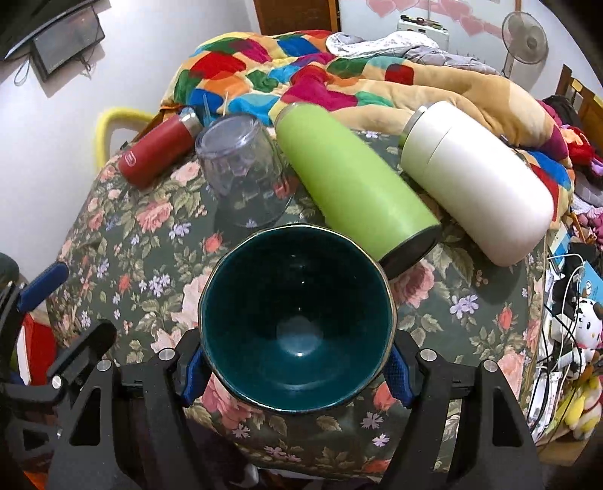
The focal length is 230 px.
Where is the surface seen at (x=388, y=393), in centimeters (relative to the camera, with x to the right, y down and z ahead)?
(6.6, 10.0, 13.0)

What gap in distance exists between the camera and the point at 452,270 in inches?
6.24

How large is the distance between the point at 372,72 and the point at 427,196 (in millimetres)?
523

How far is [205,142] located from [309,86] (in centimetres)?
40.4

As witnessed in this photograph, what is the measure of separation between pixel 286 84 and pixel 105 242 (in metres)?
0.600

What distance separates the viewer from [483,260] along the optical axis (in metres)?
0.155

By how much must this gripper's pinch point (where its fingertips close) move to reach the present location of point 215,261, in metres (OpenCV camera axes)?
(-0.071, -0.026, 0.068)

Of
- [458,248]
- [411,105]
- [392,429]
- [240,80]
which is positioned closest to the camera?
[392,429]

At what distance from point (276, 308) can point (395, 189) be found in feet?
0.326

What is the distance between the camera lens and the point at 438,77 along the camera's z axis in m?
0.376

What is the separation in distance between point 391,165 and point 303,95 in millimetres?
325

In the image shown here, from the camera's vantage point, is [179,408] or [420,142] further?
[420,142]

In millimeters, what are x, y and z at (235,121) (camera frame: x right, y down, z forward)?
(-45, -98, 156)

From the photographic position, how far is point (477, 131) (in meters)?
0.117

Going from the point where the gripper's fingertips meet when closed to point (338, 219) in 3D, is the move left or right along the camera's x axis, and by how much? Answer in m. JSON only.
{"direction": "right", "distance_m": 0.028}

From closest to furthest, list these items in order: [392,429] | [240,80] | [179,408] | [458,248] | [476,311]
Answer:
[179,408] < [392,429] < [476,311] < [458,248] < [240,80]

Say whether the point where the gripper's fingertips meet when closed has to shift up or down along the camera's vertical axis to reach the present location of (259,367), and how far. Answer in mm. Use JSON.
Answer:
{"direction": "down", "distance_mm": 18}

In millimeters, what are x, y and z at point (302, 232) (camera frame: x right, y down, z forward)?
(3, -7, 97)

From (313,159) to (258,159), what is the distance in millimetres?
41

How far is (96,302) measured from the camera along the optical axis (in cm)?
20.4

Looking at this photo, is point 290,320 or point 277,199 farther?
point 277,199

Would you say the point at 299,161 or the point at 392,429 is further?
the point at 299,161

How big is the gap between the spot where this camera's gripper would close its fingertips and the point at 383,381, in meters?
0.082

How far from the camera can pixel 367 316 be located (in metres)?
0.093

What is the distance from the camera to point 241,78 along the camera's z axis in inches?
19.92

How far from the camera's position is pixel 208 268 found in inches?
7.67

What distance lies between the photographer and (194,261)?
0.662 feet
